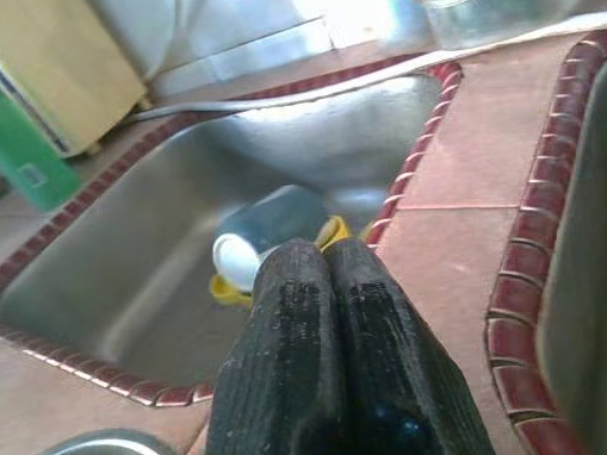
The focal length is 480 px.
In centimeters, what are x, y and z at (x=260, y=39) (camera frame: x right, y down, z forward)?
(-5.1, -22.4, 57.3)

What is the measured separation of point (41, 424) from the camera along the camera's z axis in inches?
10.15

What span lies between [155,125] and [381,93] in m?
0.33

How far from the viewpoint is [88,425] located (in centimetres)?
23.8

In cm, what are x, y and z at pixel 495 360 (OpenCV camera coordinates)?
(6.8, 4.7, 17.0)

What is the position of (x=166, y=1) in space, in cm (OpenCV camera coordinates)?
(-17.3, -28.5, 60.1)

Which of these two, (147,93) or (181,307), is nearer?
(181,307)

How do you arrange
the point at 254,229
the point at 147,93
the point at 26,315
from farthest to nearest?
the point at 147,93
the point at 26,315
the point at 254,229

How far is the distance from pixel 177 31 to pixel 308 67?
0.689 ft

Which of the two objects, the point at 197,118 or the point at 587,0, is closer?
the point at 587,0

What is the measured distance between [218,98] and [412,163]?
14.35 inches

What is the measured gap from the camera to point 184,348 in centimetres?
50.9

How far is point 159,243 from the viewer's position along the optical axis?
607 mm

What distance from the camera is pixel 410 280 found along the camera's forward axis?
21.7 cm

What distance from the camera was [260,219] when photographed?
422mm

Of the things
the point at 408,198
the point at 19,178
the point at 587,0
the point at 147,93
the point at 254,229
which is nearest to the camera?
the point at 408,198

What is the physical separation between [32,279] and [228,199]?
0.823 feet

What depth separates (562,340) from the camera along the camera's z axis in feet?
0.62

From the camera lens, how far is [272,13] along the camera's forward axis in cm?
54.1

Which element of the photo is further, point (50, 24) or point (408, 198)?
point (50, 24)

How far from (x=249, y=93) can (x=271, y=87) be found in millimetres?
33

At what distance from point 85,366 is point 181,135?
0.38 m

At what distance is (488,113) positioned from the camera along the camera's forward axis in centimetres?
29.3
